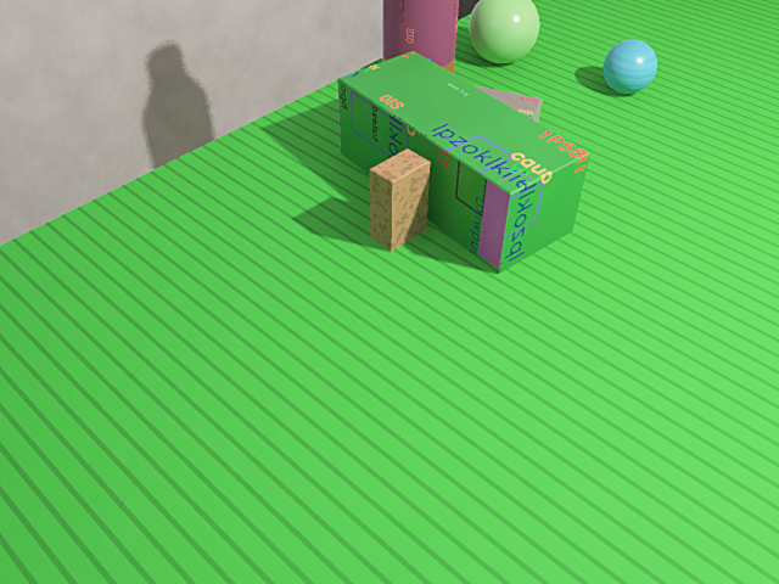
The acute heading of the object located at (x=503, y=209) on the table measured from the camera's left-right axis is 52 degrees.
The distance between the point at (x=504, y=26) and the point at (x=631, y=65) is 100mm.
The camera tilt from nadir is 46 degrees.
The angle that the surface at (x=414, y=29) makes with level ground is 90 degrees.
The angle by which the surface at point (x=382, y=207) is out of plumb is 0 degrees.
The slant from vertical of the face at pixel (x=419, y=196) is 0 degrees.
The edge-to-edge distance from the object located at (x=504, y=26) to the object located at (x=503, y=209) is 99mm.
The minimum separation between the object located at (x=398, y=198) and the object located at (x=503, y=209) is 7mm.
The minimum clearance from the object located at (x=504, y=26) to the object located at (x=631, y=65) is 57mm.
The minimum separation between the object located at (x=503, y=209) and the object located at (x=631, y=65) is 145mm.
